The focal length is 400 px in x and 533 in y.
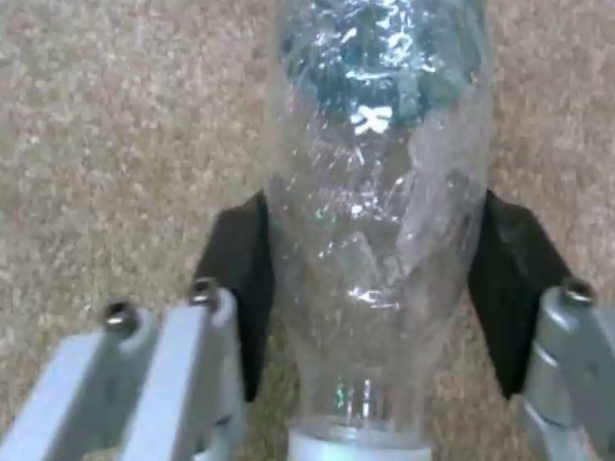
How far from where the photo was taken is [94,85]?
5.37 inches

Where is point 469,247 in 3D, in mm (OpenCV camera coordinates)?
(40, 3, 98)

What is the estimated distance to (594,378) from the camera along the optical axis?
6.9 centimetres

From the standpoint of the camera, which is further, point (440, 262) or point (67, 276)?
point (67, 276)

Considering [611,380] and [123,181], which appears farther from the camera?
[123,181]

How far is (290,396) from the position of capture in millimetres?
124

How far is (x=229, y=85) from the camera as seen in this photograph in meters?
0.140

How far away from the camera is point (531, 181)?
0.459 ft

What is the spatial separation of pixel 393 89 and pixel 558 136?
0.313 feet

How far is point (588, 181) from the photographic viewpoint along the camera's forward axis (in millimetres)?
140

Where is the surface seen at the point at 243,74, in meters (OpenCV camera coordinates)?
(-0.022, -0.041, 0.141)

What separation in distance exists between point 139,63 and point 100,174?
0.108 feet

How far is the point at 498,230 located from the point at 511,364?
2.3 cm

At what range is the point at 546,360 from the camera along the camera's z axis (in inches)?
3.10

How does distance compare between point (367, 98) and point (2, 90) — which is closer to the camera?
point (367, 98)

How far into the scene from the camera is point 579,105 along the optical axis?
0.149 meters
